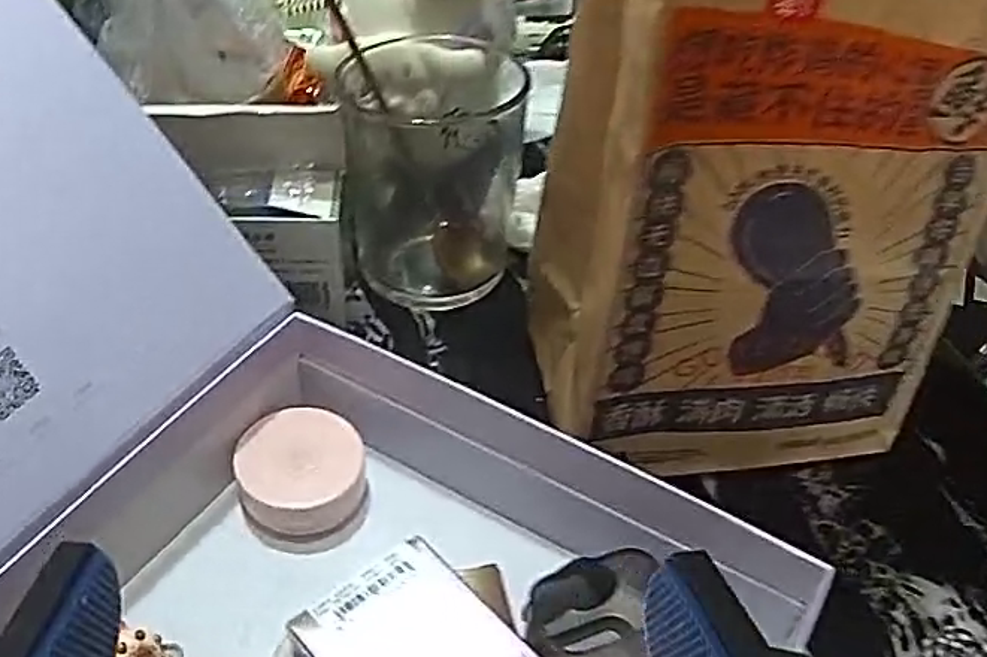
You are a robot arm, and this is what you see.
Q: Rotating the image by a full turn, which half holds the brown paper bag at [798, 190], left or right?
A: Right.
Q: If the brown paper bag at [798, 190] is the target, which direction of camera turn would worsen the aim, right or left?
A: Left.
